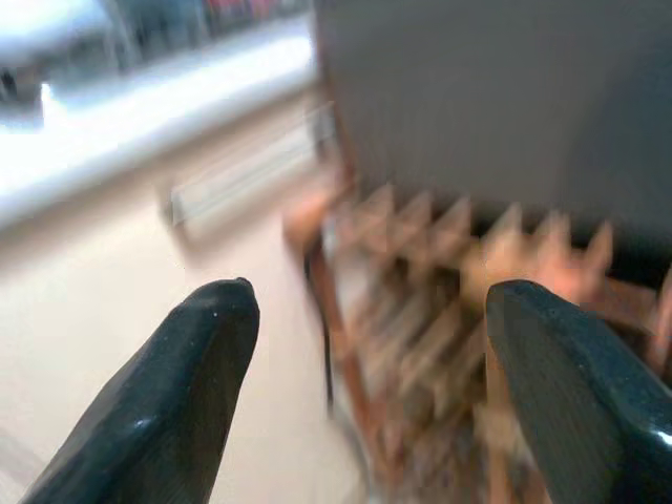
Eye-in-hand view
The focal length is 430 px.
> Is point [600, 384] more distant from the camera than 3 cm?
Yes
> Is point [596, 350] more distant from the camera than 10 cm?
No
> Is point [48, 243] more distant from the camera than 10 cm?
Yes
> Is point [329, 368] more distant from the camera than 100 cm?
No
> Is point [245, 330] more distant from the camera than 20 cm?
No
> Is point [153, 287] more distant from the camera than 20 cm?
Yes
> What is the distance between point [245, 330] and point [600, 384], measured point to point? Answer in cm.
6.4 cm
